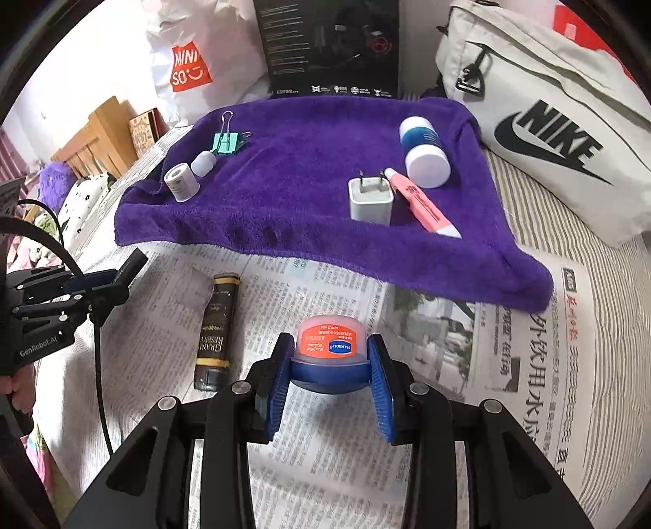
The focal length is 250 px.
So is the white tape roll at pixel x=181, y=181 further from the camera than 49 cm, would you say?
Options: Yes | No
No
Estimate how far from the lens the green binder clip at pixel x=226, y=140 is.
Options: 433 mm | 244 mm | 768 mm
244 mm
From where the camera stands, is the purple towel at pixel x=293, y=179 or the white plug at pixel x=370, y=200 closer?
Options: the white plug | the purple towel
the white plug
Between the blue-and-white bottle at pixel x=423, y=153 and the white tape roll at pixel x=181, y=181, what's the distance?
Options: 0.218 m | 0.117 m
0.218 m
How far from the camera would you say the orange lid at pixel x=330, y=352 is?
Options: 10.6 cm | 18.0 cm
10.6 cm
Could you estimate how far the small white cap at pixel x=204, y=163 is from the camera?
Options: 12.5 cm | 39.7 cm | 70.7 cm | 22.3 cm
22.3 cm
